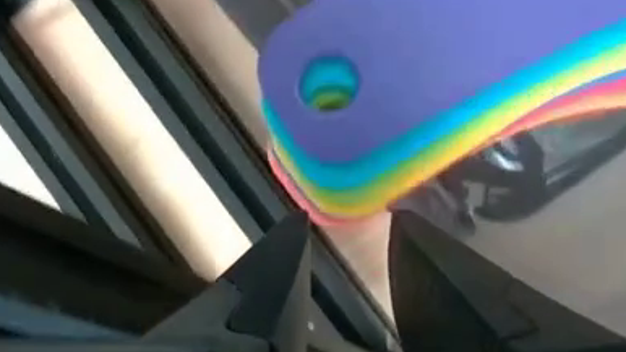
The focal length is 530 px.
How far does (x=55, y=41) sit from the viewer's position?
0.634 feet

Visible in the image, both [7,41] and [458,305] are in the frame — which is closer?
[458,305]

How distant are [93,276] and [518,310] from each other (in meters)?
0.063

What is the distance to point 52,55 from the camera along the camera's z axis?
0.638 ft

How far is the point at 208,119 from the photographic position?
6.92 inches

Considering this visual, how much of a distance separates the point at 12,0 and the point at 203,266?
12.5cm

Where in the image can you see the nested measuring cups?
(537,60)

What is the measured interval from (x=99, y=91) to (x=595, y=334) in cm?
18.0

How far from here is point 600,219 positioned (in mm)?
186

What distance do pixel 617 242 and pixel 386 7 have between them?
4.85 inches

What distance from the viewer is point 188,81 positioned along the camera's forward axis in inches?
6.84

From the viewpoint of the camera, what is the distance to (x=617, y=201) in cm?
18.4

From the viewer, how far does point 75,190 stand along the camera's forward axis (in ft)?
0.616

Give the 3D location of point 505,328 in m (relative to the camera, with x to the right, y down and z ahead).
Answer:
(0.022, 0.018, 0.063)

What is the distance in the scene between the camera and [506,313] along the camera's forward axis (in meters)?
0.066

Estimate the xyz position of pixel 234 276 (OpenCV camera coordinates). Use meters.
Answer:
(-0.011, 0.014, 0.075)

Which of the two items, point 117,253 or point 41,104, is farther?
point 41,104

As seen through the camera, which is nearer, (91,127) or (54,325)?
(54,325)
